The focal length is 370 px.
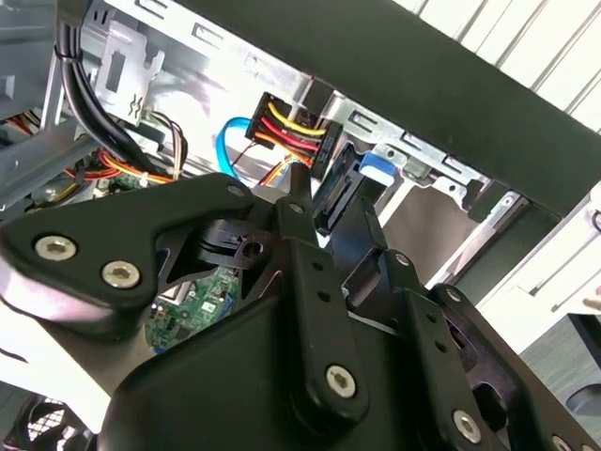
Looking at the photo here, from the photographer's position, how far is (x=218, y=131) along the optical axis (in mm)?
327

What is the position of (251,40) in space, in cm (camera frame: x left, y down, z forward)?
(1.8, -6.8, 13.7)

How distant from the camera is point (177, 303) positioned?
1.323 ft

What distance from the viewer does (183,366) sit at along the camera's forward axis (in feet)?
0.201

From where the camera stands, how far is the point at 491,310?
1.392 feet

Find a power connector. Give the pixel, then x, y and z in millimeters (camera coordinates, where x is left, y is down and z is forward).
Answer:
(329, 150), at (-12, -30, 151)

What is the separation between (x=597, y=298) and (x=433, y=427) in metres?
0.469

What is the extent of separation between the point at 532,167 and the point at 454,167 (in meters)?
0.032

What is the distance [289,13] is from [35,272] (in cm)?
11.6

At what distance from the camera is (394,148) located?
0.554 ft

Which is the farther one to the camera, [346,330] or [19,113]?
[19,113]

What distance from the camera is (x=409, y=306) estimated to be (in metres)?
0.096

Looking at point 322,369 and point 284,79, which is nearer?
point 322,369

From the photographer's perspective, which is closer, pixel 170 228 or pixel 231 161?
pixel 170 228

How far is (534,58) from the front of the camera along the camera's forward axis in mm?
299

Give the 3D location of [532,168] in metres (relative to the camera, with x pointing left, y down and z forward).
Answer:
(-0.099, -0.023, 0.156)

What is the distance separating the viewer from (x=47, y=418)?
0.343m
